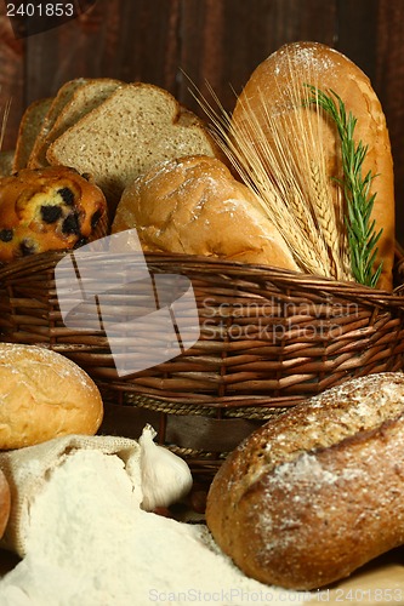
**Question:** How far away from the viewer does the bread slice near [130, 137] sit? In meters, please. Round it. Answer in a sentence.
**Answer:** It's 1.03 metres away.

**Question:** What is the distance between the camera and the rosemary sprig? In meters, please. Round it. Answer in a sentence.
**Answer:** It's about 0.94 metres away.

**Question:** Taking depth into account, what's the distance between the bread slice near [130, 137] and the rosemary sprig near [354, 190]? In meters, please. Round it. Answer in a sentence.
**Answer:** That's roughly 0.20 metres.

